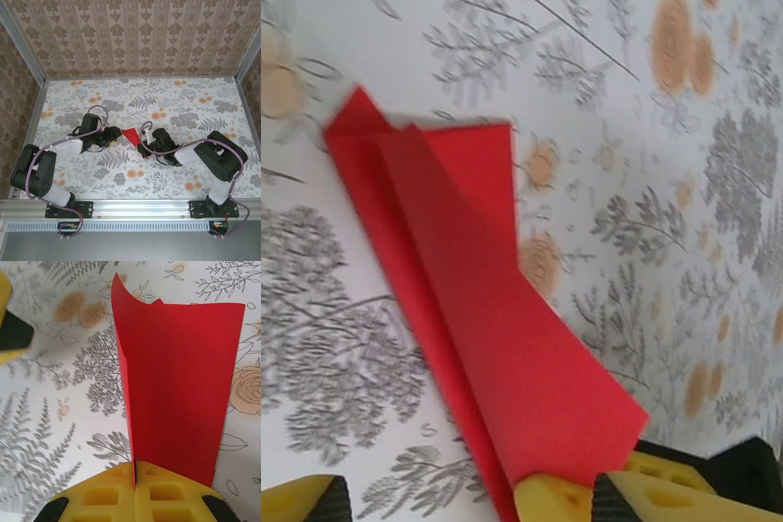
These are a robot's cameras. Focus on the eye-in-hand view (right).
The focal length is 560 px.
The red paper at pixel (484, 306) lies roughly 5.7 centimeters from the fingertips.
